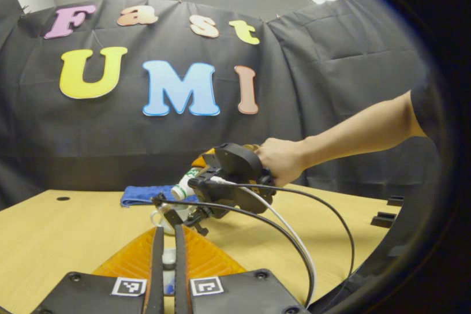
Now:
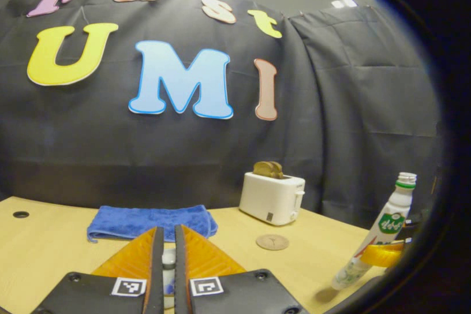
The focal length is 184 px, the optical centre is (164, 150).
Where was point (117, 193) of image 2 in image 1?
[139, 176]
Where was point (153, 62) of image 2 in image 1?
[157, 77]
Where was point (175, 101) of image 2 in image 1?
[176, 105]
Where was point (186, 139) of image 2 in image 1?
[186, 132]
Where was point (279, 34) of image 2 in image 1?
[257, 41]
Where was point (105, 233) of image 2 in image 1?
[135, 200]
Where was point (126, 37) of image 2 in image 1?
[134, 57]
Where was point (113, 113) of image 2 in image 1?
[132, 117]
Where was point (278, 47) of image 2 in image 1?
[256, 52]
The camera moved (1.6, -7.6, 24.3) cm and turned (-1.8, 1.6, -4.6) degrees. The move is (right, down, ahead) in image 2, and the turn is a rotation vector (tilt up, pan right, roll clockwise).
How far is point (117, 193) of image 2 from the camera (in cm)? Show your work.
Same point in image 1: (139, 176)
Lens distortion: too large to triangulate
Depth ~ 64.2 cm
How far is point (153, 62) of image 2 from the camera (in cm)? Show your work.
Same point in image 1: (157, 77)
Lens distortion: too large to triangulate
Depth ~ 64.4 cm
